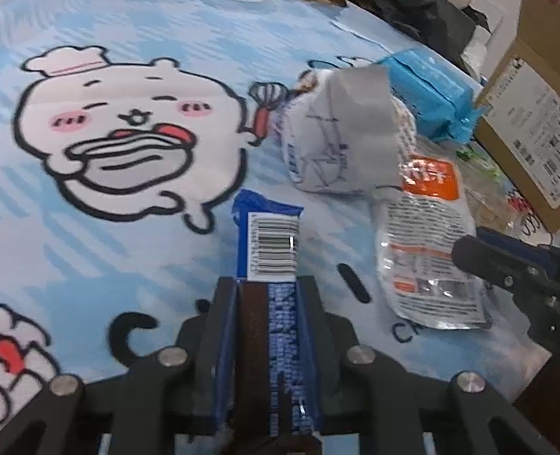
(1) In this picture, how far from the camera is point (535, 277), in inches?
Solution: 5.4 inches.
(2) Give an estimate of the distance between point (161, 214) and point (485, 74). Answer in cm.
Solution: That's roughly 189.2 centimetres.
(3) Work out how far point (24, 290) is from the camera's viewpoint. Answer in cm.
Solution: About 10.7 centimetres from the camera.
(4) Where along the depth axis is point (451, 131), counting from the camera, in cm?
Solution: Approximately 23.0 centimetres.
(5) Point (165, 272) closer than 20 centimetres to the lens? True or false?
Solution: true
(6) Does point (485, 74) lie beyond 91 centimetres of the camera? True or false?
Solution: true
